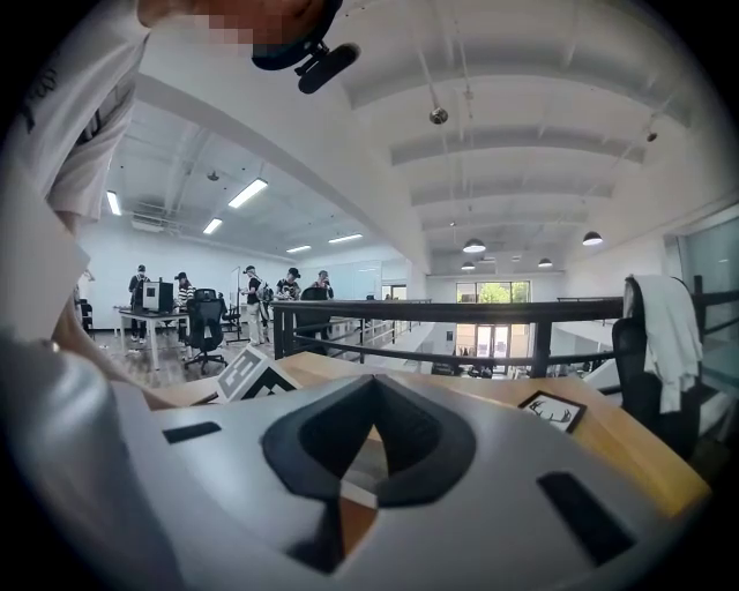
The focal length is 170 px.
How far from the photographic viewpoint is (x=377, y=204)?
251.5 cm

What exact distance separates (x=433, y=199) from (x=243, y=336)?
18.584 feet

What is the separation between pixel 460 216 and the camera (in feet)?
14.282

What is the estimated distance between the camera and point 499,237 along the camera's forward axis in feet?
15.562

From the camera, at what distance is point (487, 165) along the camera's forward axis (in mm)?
2640

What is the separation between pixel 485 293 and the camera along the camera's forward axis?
517.0 cm

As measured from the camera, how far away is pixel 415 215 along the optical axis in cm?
443.4

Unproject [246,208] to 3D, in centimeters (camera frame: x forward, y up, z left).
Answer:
(395.2, 233.1, 350.4)

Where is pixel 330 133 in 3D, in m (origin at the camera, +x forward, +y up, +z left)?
(1.483, 1.733, 0.456)

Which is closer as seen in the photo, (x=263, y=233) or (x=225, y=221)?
(x=225, y=221)

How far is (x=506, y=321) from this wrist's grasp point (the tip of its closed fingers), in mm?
710

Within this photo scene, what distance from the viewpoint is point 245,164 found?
2.470 meters

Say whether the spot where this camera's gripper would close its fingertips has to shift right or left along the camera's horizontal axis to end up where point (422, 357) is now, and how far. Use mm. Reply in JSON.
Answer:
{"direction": "right", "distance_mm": 225}

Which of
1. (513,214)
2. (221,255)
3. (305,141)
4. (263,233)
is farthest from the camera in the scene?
(263,233)

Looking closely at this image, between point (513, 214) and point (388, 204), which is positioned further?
point (513, 214)

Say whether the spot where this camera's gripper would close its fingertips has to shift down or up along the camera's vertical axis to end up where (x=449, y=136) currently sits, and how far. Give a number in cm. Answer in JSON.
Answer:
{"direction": "up", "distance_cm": 267.0}

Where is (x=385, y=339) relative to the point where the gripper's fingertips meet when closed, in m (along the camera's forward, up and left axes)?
(3.228, -0.885, -0.251)

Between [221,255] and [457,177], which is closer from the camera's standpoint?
[457,177]

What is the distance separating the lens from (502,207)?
141.59 inches

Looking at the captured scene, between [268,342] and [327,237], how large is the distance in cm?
372.2

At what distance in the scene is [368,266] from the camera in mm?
5490

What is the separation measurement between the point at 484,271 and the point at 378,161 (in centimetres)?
482.5

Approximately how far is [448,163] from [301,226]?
4592 mm

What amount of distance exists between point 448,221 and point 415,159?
248.4 centimetres

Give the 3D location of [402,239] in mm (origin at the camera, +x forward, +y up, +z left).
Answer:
(3557, 1109, -627)

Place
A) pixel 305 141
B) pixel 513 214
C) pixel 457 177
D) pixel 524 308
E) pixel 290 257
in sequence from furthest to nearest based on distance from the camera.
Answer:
pixel 290 257 > pixel 513 214 > pixel 457 177 > pixel 305 141 > pixel 524 308

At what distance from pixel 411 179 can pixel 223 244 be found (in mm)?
5664
